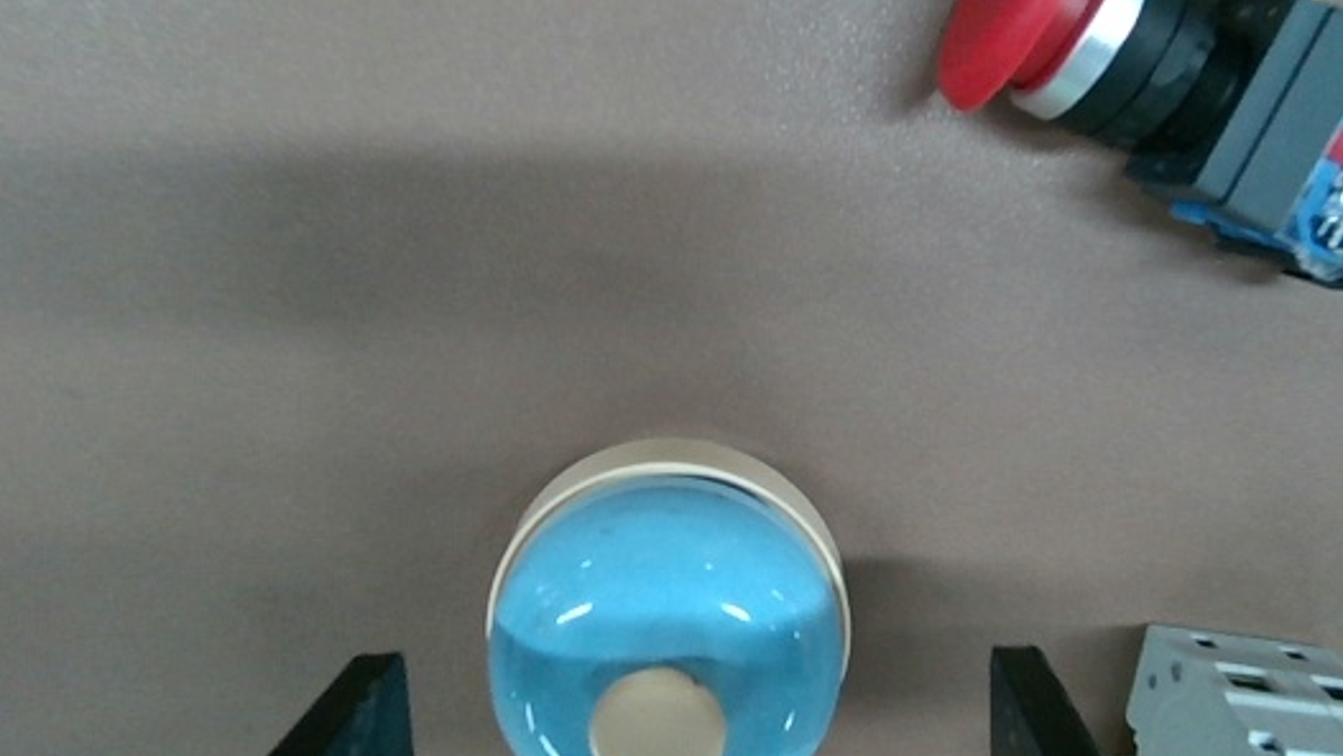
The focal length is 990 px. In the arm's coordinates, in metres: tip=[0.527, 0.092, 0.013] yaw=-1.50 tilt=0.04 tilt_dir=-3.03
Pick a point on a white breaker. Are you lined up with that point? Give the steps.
White breaker: at (1295, 739)
Going straight down, the gripper lands at: (698, 667)
Gap right in the image ~ 0.093 m
Gap up in the image ~ -0.006 m
Image right, in the arm's axes = (cos(yaw), sin(yaw)) = (cos(-1.50), sin(-1.50)) = (0.071, -0.997)
Image up, in the arm's axes = (-sin(yaw), cos(yaw)) = (0.997, 0.071)
Move = gap right * image right + gap up * image up = 0.093 * (0.071, -0.997) + (-0.006) * (0.997, 0.071) = (0.001, -0.093) m
Goal = tip + move = (0.527, 0.092) + (0.001, -0.093) = (0.528, -0.001) m
Length of the move = sqrt(0.001**2 + (-0.093)**2) = 0.093 m
Lined up (within 0.02 m)? 0.093 >= 0.02, so no
